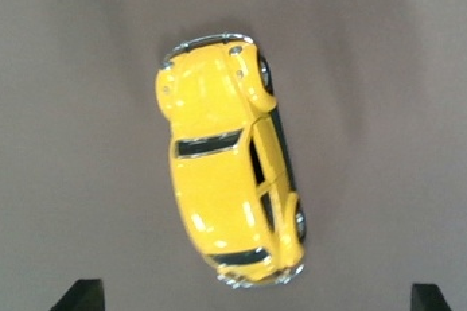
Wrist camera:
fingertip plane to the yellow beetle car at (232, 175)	43 mm
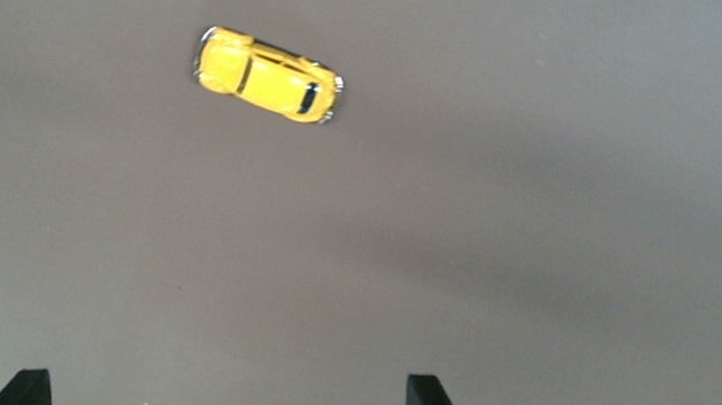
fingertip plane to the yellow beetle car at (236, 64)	296 mm
